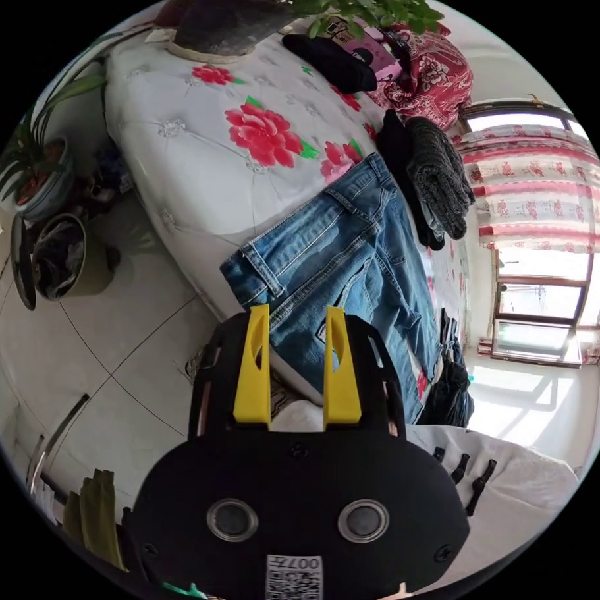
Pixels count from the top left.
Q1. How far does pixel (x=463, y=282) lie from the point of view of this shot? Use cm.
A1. Maybe 135.7 cm.

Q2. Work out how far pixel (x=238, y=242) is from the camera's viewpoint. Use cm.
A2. It's 17.9 cm away.

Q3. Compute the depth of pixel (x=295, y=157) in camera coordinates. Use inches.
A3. Roughly 8.8 in from the viewpoint.

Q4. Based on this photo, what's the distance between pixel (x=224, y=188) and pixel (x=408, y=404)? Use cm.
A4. Close to 73.2 cm.

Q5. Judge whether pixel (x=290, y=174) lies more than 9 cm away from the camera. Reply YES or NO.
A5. YES

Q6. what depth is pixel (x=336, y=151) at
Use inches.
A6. Around 10.8 in.

